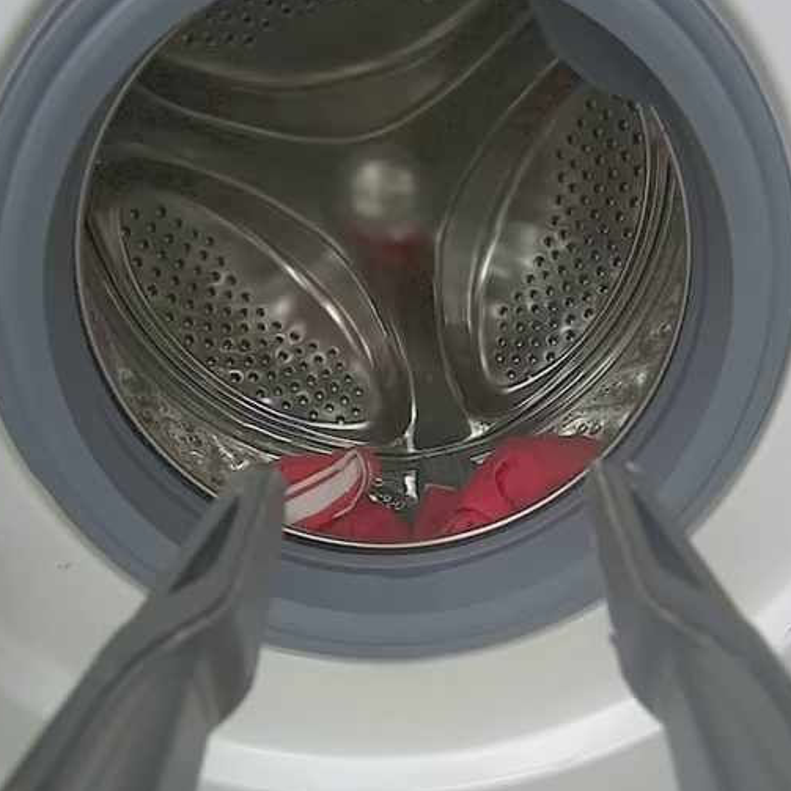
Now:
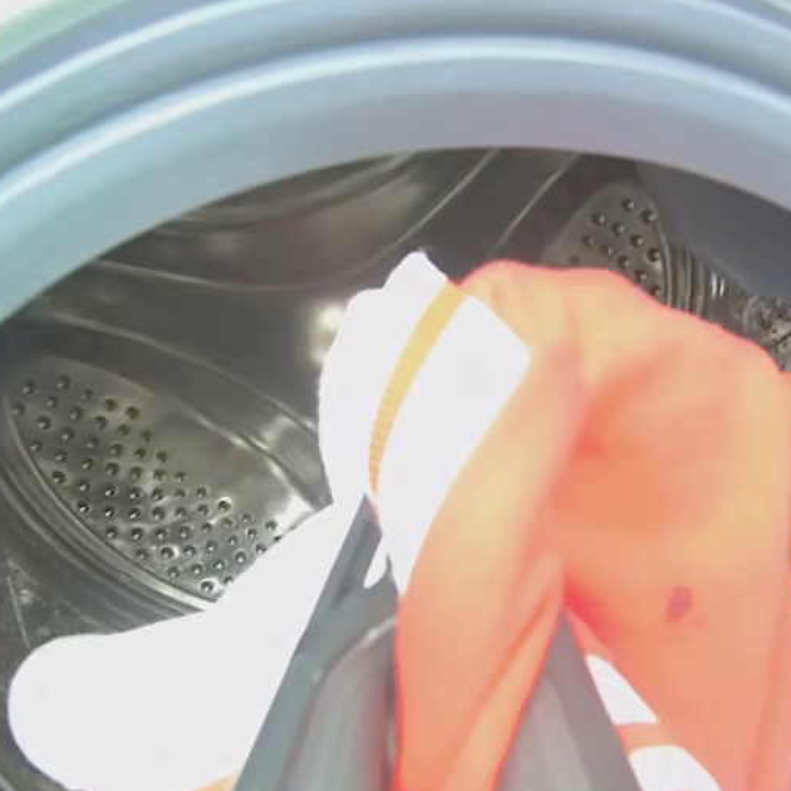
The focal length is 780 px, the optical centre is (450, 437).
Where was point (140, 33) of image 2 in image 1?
out of view
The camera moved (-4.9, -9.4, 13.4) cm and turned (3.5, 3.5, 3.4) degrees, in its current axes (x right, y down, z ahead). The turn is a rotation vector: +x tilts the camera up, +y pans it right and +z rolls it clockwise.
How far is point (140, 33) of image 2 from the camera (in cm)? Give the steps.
Match in image 1: out of view, so can't triangulate
Depth ≈ 12.1 cm
